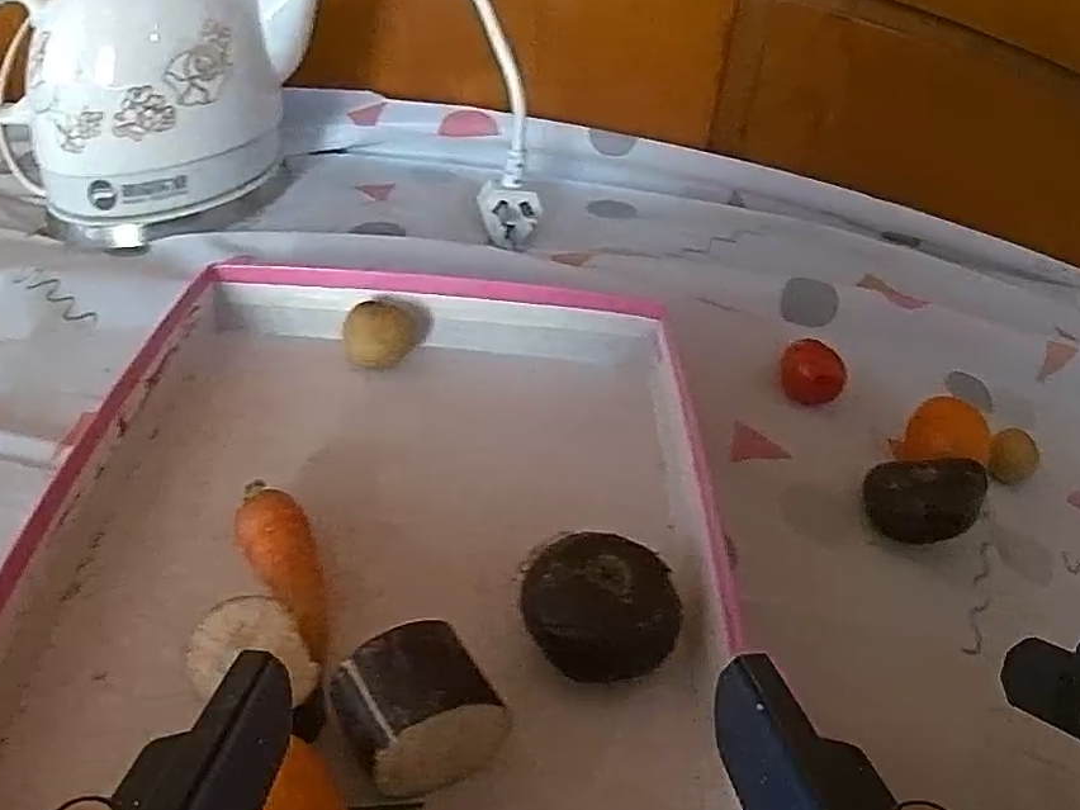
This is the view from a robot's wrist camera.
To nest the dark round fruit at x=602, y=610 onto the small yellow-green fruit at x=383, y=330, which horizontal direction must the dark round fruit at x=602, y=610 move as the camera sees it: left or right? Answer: left
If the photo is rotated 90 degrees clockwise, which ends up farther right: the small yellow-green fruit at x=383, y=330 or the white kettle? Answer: the white kettle
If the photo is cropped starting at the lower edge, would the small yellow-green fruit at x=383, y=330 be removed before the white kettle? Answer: yes
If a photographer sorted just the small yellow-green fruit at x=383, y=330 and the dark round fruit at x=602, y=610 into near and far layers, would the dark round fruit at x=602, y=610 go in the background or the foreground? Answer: the foreground
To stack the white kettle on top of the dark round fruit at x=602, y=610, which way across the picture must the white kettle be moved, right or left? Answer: right
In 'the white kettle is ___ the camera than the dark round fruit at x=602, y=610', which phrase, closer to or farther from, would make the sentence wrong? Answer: closer to
